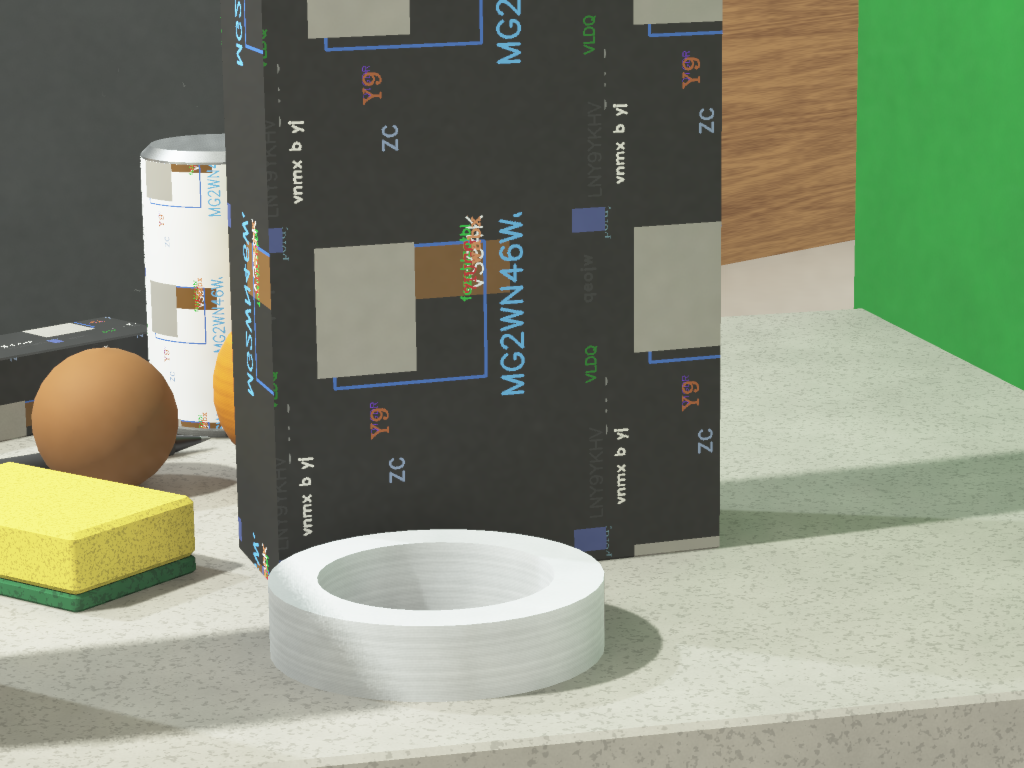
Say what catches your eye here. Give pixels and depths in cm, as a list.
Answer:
- ball [105,417]: 103.6 cm

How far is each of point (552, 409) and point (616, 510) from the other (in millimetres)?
45

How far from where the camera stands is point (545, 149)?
928 mm

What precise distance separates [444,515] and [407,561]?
0.138 feet

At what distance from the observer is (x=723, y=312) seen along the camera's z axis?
5165mm

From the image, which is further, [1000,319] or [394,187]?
[1000,319]

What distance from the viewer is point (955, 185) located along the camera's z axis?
1.286m

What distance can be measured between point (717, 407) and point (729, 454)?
0.490 feet

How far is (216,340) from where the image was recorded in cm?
114.1

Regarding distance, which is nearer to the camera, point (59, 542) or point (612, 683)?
point (612, 683)

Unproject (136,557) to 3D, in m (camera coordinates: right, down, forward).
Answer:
(-0.129, 0.059, 0.933)

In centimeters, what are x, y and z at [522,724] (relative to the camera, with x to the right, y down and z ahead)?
(0.3, 10.0, 80.2)

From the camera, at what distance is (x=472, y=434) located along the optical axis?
94.1 centimetres

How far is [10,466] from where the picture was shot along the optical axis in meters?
0.998

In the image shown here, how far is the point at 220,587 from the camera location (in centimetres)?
94.1

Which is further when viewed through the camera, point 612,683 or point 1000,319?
point 1000,319

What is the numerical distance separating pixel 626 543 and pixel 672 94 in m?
0.160

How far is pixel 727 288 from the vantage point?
5405 mm
